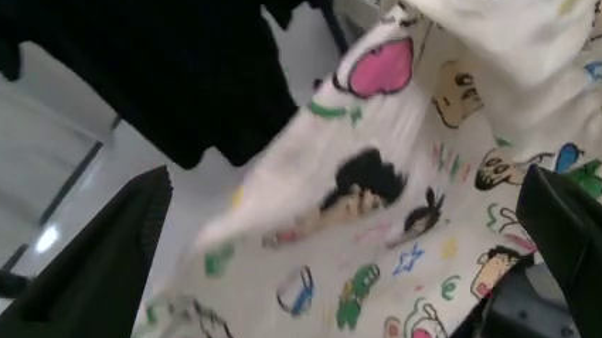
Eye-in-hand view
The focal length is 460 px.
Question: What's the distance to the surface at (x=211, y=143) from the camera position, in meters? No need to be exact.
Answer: 0.93 m

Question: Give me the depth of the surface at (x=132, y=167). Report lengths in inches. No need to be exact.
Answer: 61 in

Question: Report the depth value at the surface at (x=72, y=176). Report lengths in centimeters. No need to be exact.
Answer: 157 cm

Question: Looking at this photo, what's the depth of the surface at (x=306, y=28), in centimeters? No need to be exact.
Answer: 152 cm

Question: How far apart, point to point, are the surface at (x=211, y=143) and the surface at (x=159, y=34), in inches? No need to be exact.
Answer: 13 in

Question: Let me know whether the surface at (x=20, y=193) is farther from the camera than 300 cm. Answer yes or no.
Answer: no

